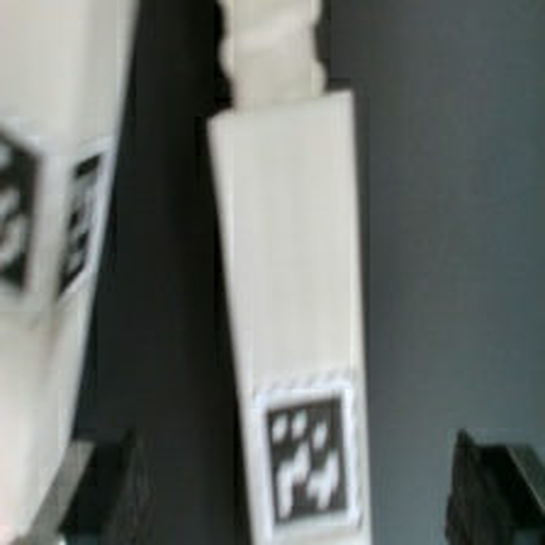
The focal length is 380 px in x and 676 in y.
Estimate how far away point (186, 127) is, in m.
0.123
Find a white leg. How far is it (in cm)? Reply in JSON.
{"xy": [288, 244], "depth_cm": 9.6}
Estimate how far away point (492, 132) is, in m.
0.129
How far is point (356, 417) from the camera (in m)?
0.101
